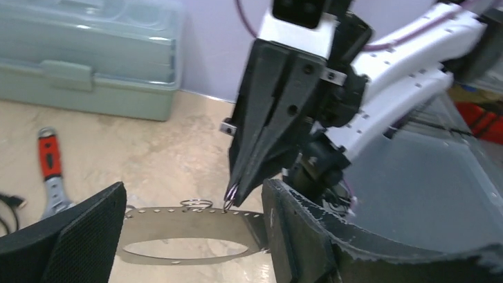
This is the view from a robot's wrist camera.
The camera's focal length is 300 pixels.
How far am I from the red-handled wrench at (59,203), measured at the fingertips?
approx. 43.6 centimeters
